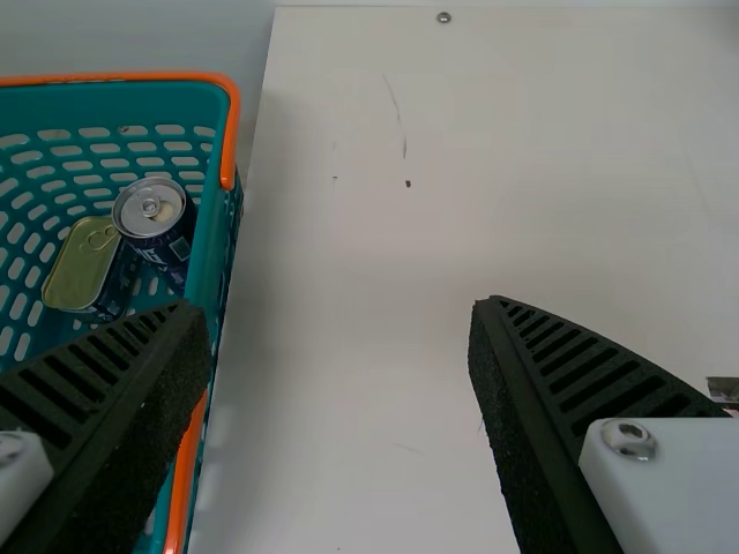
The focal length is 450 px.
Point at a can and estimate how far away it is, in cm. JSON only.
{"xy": [155, 212], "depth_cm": 33.4}
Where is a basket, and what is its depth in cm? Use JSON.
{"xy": [81, 135], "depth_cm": 39.8}
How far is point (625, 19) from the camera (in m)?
0.445
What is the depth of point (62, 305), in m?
0.412
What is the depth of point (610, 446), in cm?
6.4
